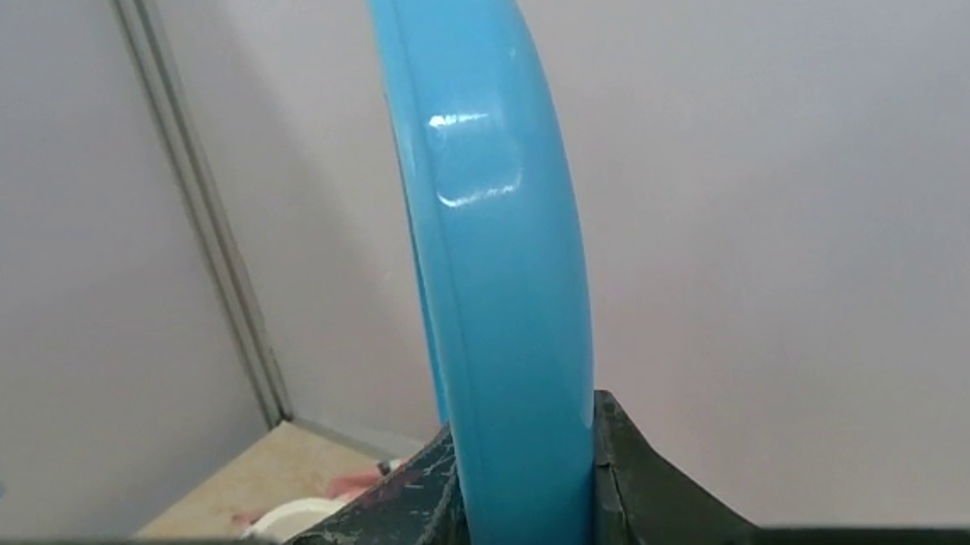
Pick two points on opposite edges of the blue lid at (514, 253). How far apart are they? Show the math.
Actual size ≈ 2.0 cm
Endpoints: (418, 271), (580, 242)
Apparent size = √((580 − 418)² + (271 − 242)²) = 165 px
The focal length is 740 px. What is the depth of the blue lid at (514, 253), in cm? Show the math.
Depth = focal length × actual size ÷ apparent size = 740 × 2.0 ÷ 165 = 9.0 cm
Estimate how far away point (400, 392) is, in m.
0.882
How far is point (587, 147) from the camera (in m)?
0.598
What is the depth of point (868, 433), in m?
0.587
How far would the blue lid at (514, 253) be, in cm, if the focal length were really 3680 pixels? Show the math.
Depth = focal length × actual size ÷ apparent size = 3680 × 2.0 ÷ 165 = 44.6 cm
